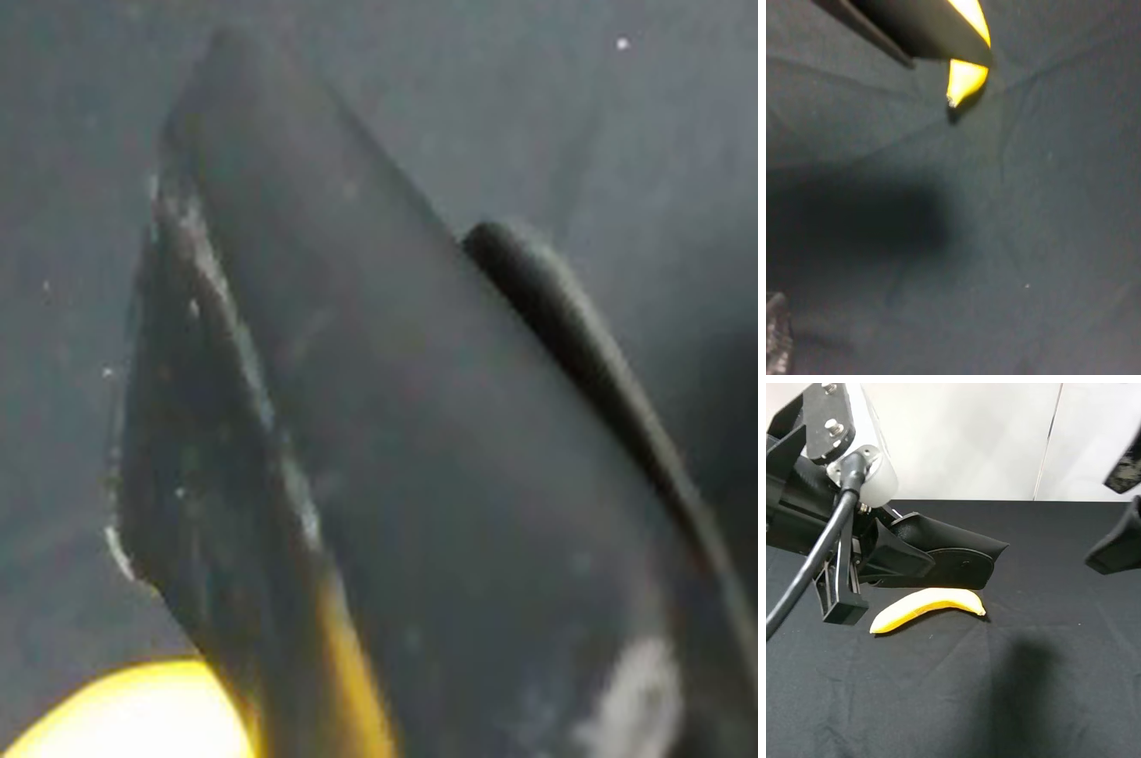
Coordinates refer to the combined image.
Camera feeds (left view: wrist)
how far away is the spot at (x=131, y=235) from the camera in this shot
Use millimetres. A rough figure will do. Number only. 438
Estimate, in the real 3D scene, the distance from the spot at (x=97, y=636) to the spot at (x=90, y=649). Use millimetres. A rough figure will do. Number only. 3
Depth estimate for the spot at (x=739, y=97), please. Use millimetres. A rough figure will do. Number only. 437
which of the spot at (x=97, y=636) and the spot at (x=333, y=1) does the camera see from farther away spot at (x=333, y=1)
Tell me the distance from the viewpoint to the spot at (x=468, y=115). Use millimetres. A rough figure will do. Number only. 443
The spot at (x=87, y=135) and the spot at (x=90, y=649): which is further from the camera? spot at (x=87, y=135)
